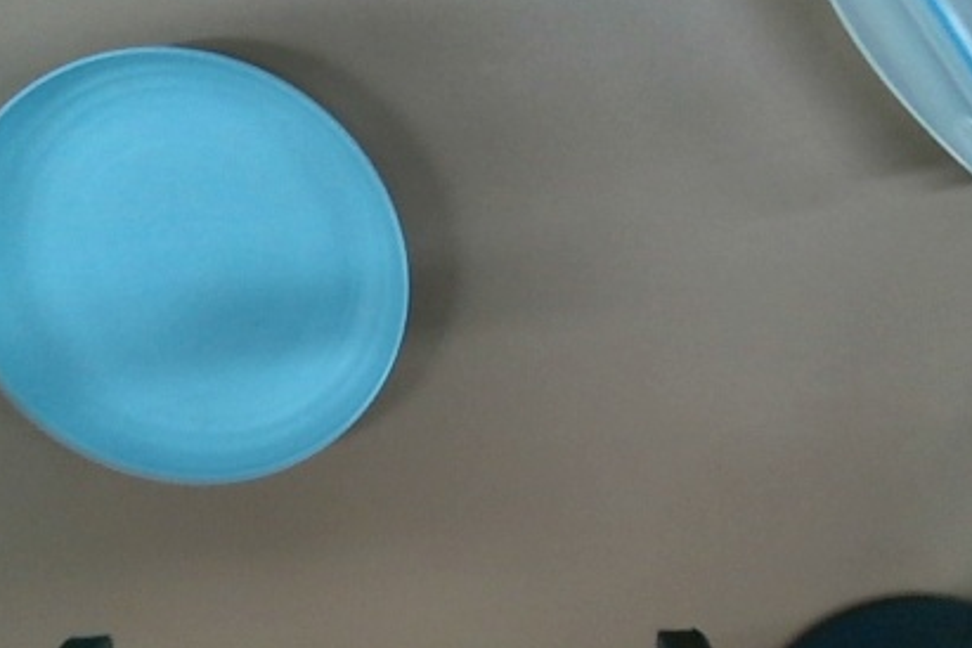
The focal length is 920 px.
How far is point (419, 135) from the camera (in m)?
0.40
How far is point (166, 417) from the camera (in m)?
0.44
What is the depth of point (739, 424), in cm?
44.3
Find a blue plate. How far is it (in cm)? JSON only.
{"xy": [178, 258], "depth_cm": 41.1}
